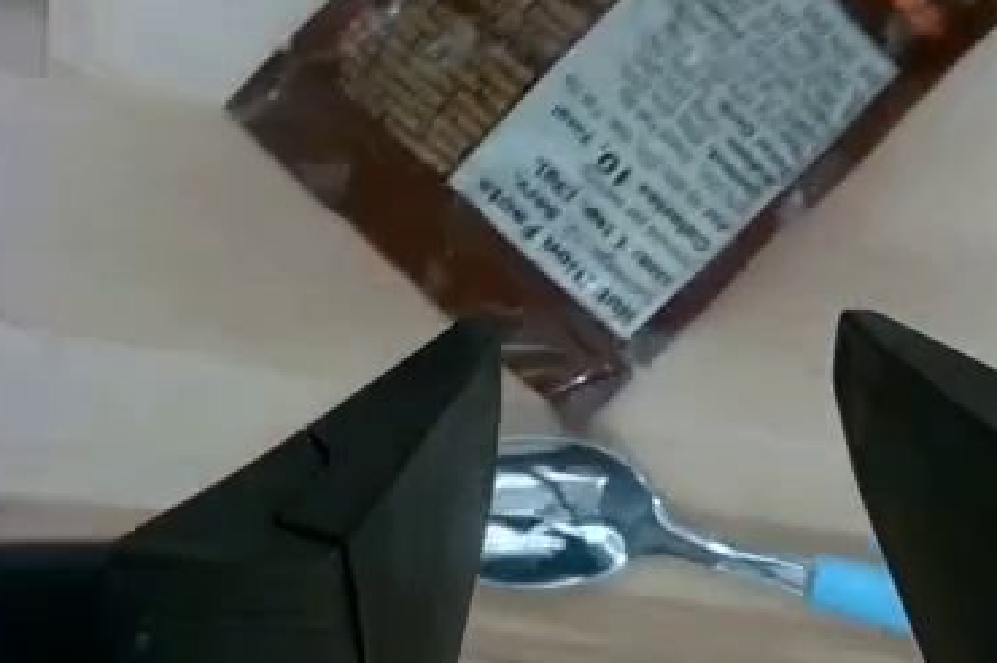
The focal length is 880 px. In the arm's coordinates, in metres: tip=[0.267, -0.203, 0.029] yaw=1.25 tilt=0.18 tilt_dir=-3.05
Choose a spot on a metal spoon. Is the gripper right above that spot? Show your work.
Metal spoon: pixel (583, 518)
Where the gripper would land: (685, 273)
Error right in the picture ≈ -0.017 m
Error up in the picture ≈ -0.046 m
Picture right, in the arm's axes = (cos(yaw), sin(yaw)) = (cos(1.25), sin(1.25)) = (0.315, 0.949)
Picture up, in the arm's axes = (-sin(yaw), cos(yaw)) = (-0.949, 0.315)
Move = error right × picture right + error up × picture up = -0.017 × (0.315, 0.949) + (-0.046) × (-0.949, 0.315) = (0.038, -0.031) m
Goal = tip + move = (0.267, -0.203) + (0.038, -0.031) = (0.305, -0.234) m
Length of the move = √(0.038² + (-0.031)²) = 0.049 m
Lined up (within 0.02 m)? 0.049 ≥ 0.02, so no
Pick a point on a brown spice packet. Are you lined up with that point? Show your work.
Brown spice packet: pixel (613, 68)
Where the gripper would land: (685, 273)
Error right in the picture ≈ -0.013 m
Error up in the picture ≈ 0.035 m
Picture right, in the arm's axes = (cos(yaw), sin(yaw)) = (cos(1.25), sin(1.25)) = (0.315, 0.949)
Picture up, in the arm's axes = (-sin(yaw), cos(yaw)) = (-0.949, 0.315)
Move = error right × picture right + error up × picture up = -0.013 × (0.315, 0.949) + 0.035 × (-0.949, 0.315) = (-0.037, -0.001) m
Goal = tip + move = (0.267, -0.203) + (-0.037, -0.001) = (0.230, -0.204) m
Length of the move = √((-0.037)² + (-0.001)²) = 0.037 m
Lined up (within 0.02 m)? 0.037 ≥ 0.02, so no
